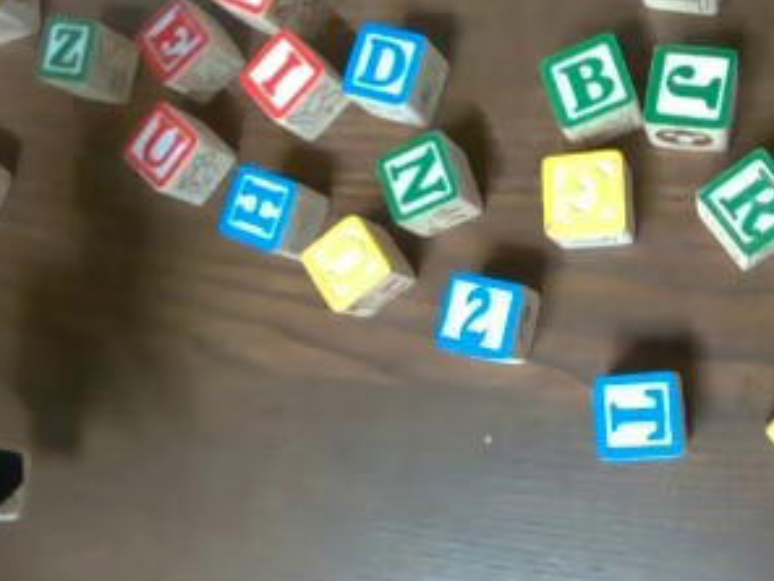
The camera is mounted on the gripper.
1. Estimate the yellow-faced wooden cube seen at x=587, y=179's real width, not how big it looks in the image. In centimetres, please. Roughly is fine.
roughly 3 cm
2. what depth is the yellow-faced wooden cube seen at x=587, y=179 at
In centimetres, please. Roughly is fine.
roughly 31 cm
